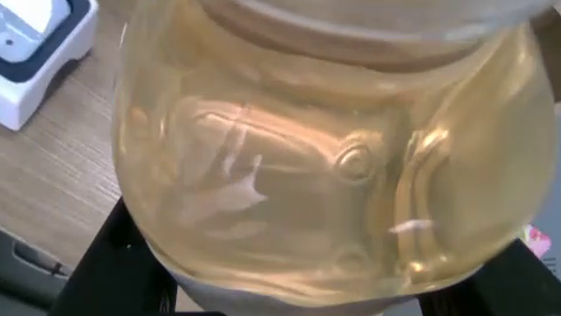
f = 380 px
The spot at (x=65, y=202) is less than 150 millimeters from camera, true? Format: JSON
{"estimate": false}
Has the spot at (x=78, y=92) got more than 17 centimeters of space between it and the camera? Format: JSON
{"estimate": true}
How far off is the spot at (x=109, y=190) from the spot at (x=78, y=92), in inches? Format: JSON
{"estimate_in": 4}
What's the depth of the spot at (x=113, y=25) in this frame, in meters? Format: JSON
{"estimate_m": 0.37}
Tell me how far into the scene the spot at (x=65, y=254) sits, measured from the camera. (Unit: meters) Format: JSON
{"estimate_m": 0.30}
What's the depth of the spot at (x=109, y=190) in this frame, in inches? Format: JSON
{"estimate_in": 13}
